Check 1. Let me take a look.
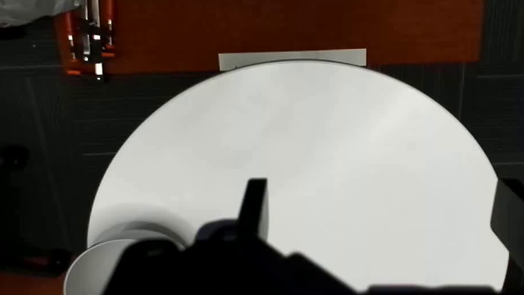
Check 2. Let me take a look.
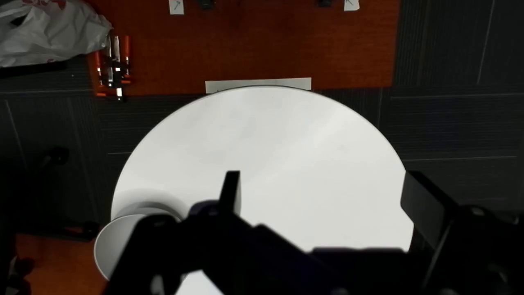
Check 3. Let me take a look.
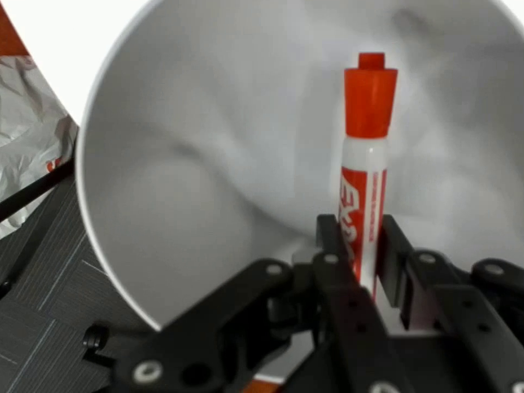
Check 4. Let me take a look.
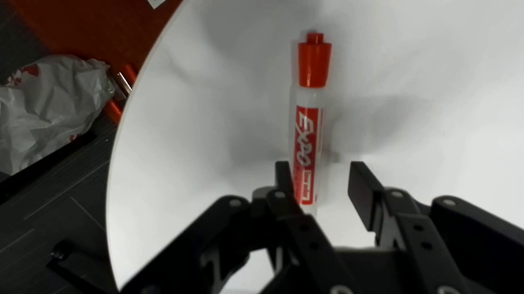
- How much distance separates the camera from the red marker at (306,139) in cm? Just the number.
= 18.4
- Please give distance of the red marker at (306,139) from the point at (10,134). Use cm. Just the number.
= 88.4
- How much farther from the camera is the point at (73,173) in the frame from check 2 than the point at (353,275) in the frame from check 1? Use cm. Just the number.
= 71.9
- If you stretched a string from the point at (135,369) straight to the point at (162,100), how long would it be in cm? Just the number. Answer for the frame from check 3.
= 10.3
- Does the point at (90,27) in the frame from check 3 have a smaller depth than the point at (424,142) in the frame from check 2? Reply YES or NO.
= YES.
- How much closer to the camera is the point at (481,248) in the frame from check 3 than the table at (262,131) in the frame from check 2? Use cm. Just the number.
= 37.9
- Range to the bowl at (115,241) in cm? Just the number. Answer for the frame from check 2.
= 55.2
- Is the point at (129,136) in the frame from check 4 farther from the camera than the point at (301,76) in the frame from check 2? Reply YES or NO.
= NO.
